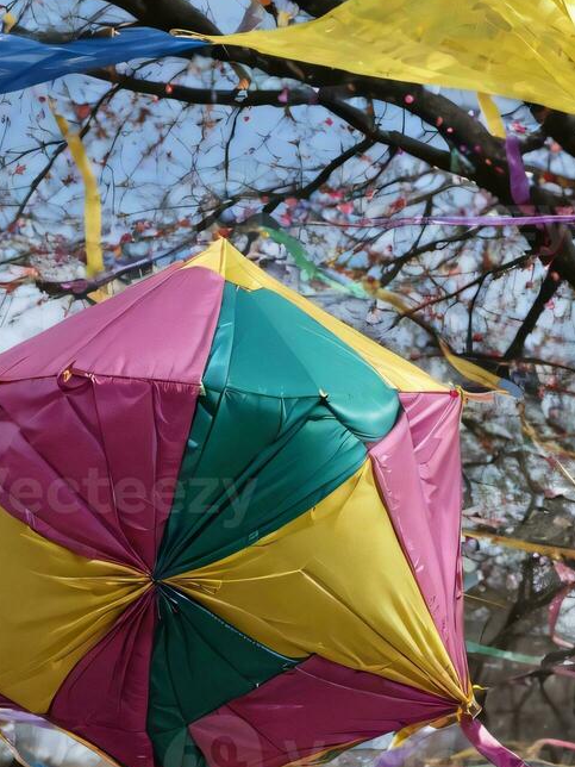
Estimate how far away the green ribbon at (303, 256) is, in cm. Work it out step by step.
Edges: (249, 216), (365, 299)
True size: about 37.4 cm
Size in pixels = sqrt((365 - 249)^2 + (299 - 216)^2) = 143 px
Focal length: about 1370 px
Depth = focal length * true size / size in pixels = 1370 * 37.4 / 143 = 358.3 cm
